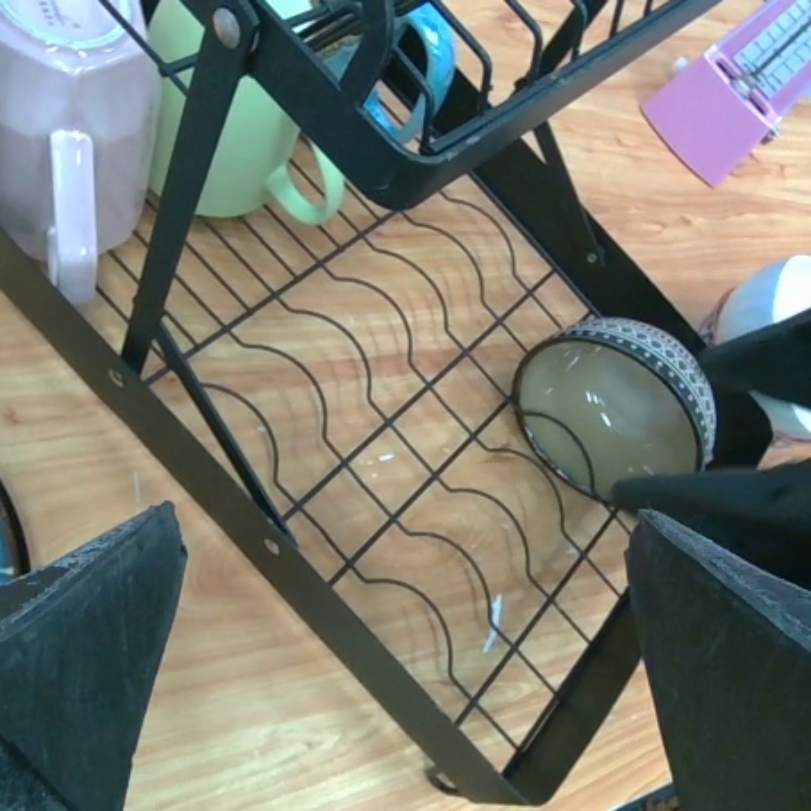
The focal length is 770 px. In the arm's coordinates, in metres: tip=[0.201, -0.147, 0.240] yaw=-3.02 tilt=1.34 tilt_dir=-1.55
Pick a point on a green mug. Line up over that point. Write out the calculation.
Green mug: at (258, 138)
Spot straight below the gripper: (197, 673)
Offset right in the image ≈ -0.014 m (measured parallel to the ground, though from here the point appears right of the landing spot)
Offset up in the image ≈ 0.242 m
Image right, in the arm's axes = (cos(yaw), sin(yaw)) = (cos(-3.02), sin(-3.02)) = (-0.993, -0.121)
Image up, in the arm's axes = (-sin(yaw), cos(yaw)) = (0.121, -0.993)
Move = offset right × image right + offset up × image up = -0.014 × (-0.993, -0.121) + 0.242 × (0.121, -0.993) = (0.043, -0.239) m
Target = tip + move = (0.201, -0.147) + (0.043, -0.239) = (0.244, -0.386) m
Length of the move = √(0.043² + (-0.239)²) = 0.243 m
Already lined up (within 0.02 m)? 0.243 ≥ 0.02, so no
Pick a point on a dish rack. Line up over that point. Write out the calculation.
Dish rack: at (306, 343)
Spot straight below the gripper: (197, 673)
Offset right in the image ≈ 0.037 m
Offset up in the image ≈ 0.179 m
Image right, in the arm's axes = (cos(yaw), sin(yaw)) = (cos(-3.02), sin(-3.02)) = (-0.993, -0.121)
Image up, in the arm's axes = (-sin(yaw), cos(yaw)) = (0.121, -0.993)
Move = offset right × image right + offset up × image up = 0.037 × (-0.993, -0.121) + 0.179 × (0.121, -0.993) = (-0.015, -0.182) m
Target = tip + move = (0.201, -0.147) + (-0.015, -0.182) = (0.186, -0.329) m
Length of the move = √((-0.015)² + (-0.182)²) = 0.183 m
Already lined up (within 0.02 m)? 0.183 ≥ 0.02, so no
